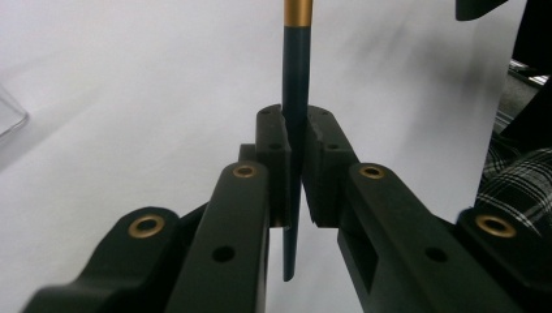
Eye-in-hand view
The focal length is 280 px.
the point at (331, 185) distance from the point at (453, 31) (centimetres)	35
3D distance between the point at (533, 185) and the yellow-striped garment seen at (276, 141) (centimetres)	not in the image
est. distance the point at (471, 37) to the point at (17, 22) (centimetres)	46
